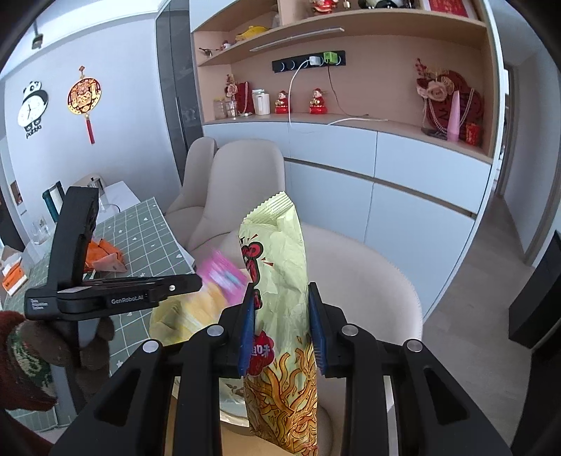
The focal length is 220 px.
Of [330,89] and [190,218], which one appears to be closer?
[330,89]

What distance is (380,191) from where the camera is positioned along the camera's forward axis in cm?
75.1

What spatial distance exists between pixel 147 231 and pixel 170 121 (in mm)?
1805

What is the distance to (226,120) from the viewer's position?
4.072 feet

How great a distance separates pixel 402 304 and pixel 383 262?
6.0cm

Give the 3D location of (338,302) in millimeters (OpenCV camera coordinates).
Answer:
(77, 90, 275)

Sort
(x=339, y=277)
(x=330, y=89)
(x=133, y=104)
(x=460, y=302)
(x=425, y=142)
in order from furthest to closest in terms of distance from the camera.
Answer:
(x=133, y=104)
(x=460, y=302)
(x=330, y=89)
(x=425, y=142)
(x=339, y=277)

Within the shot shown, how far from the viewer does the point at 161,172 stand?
2067 mm

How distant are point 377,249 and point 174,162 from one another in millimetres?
2220

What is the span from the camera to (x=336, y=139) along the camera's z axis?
0.771 m

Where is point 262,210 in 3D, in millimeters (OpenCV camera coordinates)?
(-12, -15, 134)

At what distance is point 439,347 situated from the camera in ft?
2.736

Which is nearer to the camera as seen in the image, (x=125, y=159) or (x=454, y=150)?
(x=454, y=150)

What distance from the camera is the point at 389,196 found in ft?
2.406

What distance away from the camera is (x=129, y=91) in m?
1.385

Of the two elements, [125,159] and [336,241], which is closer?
[336,241]

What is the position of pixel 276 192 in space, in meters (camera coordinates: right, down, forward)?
(-0.022, -0.180, 0.885)

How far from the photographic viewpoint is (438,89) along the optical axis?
1.751ft

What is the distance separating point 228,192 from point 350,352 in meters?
1.002

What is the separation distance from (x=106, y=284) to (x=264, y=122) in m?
1.045

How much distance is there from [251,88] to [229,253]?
139.9 centimetres

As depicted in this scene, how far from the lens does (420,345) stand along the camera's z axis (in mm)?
64

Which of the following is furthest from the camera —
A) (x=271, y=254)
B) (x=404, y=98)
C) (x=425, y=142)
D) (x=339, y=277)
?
(x=404, y=98)
